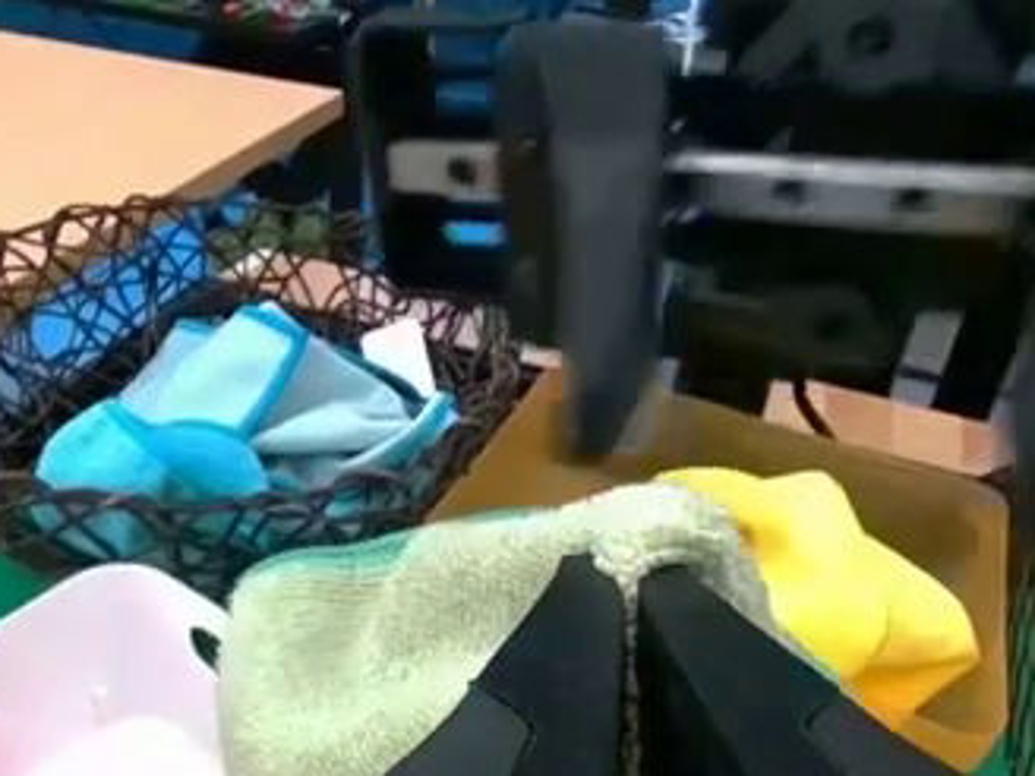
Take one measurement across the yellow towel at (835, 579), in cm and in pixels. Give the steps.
Real size ≈ 12.8 cm
Edge pixels: (722, 470), (944, 685)
Size in the image = sqrt((944 - 722)^2 + (685 - 470)^2) = 309 px
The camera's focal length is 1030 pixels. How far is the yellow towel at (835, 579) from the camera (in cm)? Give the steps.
Distance from the camera = focal length * real size / size in the image = 1030 * 12.8 / 309 = 42.7 cm
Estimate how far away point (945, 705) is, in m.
0.422
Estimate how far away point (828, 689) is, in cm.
7.4
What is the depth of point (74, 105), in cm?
105.7
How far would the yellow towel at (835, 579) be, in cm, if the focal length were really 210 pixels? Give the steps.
Distance from the camera = focal length * real size / size in the image = 210 * 12.8 / 309 = 8.7 cm
